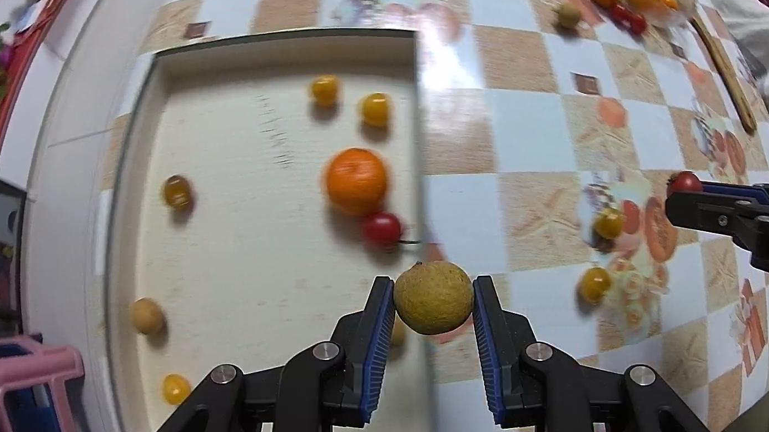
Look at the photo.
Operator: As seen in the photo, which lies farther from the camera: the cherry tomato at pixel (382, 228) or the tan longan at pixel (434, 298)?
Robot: the cherry tomato
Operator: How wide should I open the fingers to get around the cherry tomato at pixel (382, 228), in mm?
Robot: 21 millimetres
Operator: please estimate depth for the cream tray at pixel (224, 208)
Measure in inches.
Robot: 7.6 inches
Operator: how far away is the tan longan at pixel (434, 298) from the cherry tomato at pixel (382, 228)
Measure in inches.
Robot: 3.5 inches
